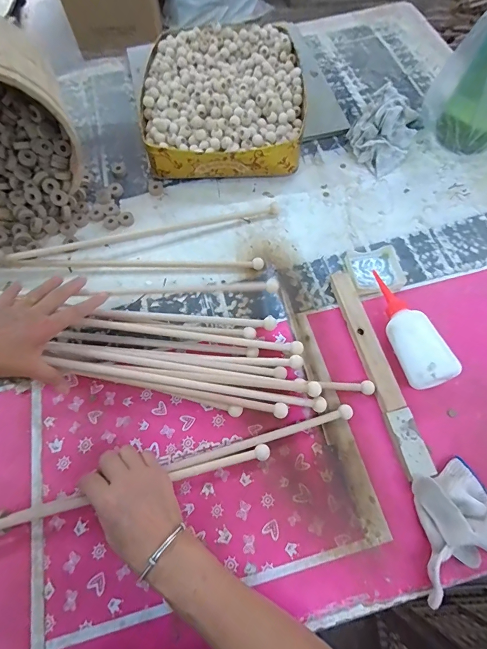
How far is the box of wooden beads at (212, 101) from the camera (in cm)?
66.1
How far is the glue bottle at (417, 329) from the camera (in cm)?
47.0
